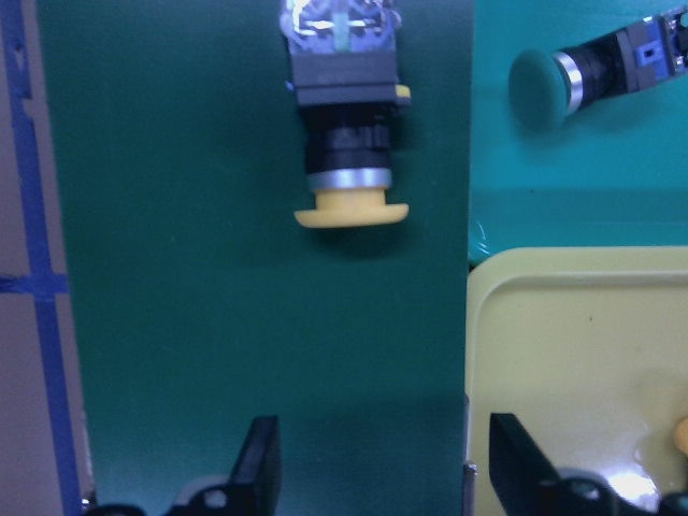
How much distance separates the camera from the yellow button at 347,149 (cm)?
About 16.0cm

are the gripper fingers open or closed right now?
Open

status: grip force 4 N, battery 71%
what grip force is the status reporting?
The grip force is 4 N.

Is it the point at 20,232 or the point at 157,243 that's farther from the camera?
The point at 20,232

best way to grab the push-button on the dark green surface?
Grip the black body, not the cap

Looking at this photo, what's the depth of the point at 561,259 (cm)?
About 24.3cm

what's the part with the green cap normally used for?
It's pressed by hand to switch a machine or circuit on or off.

